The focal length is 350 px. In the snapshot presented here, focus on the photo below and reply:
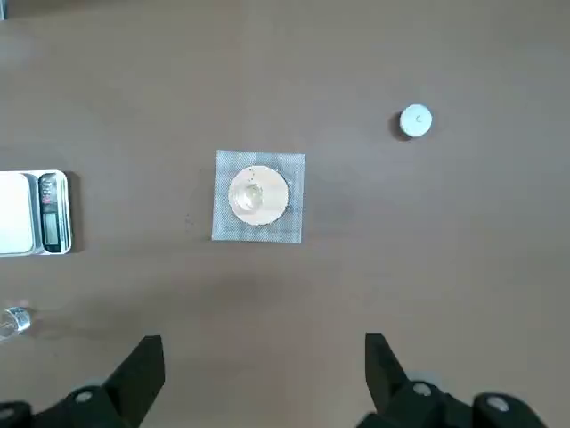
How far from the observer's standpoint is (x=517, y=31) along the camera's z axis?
1.881 feet

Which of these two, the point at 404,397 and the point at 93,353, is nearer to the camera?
the point at 404,397

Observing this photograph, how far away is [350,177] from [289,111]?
0.156m

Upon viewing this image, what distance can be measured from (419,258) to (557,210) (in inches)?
9.80

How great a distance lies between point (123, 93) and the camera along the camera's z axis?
601mm

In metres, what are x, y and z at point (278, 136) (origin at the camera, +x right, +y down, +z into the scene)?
(-0.014, -0.136, 0.598)

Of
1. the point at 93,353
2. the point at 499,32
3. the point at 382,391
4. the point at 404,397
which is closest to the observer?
the point at 404,397

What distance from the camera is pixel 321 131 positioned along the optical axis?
1.951 feet

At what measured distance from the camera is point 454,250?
0.600 m

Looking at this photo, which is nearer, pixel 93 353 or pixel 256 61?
pixel 256 61

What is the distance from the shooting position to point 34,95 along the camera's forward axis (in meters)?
0.606

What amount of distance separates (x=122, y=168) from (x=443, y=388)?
69.7 centimetres

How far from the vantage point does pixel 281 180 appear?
48.0 centimetres

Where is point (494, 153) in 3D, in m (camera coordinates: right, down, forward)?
(0.358, -0.106, 0.587)

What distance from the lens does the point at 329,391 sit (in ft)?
2.042

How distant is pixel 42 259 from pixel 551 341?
926 millimetres

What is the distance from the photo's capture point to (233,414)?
631 millimetres
